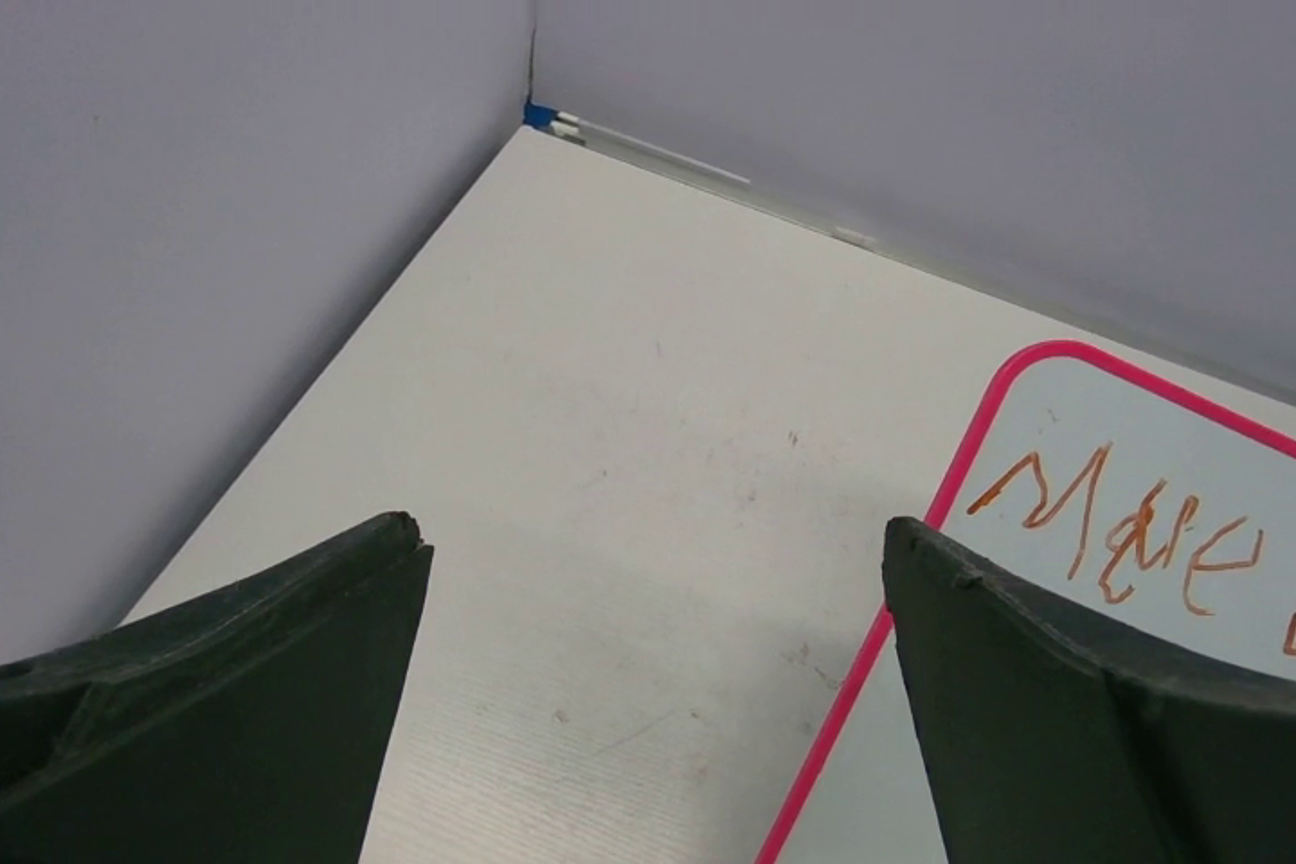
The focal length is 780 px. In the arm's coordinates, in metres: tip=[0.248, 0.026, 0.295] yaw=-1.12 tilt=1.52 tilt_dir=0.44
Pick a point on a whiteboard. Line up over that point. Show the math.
Whiteboard: pixel (1170, 513)
Going straight down, the gripper lands at: (552, 819)
Gap right in the picture ≈ 0.201 m
Gap up in the picture ≈ 0.071 m
Picture right, in the arm's axes = (cos(yaw), sin(yaw)) = (cos(-1.12), sin(-1.12)) = (0.436, -0.900)
Picture up, in the arm's axes = (-sin(yaw), cos(yaw)) = (0.900, 0.436)
Move = gap right · picture right + gap up · picture up = 0.201 · (0.436, -0.900) + 0.071 · (0.900, 0.436) = (0.152, -0.150) m
Goal = tip + move = (0.248, 0.026) + (0.152, -0.150) = (0.400, -0.124) m
Distance to move = √(0.152² + (-0.150)²) = 0.214 m
Lined up before moving (within 0.02 m)? 0.214 ≥ 0.02, so no
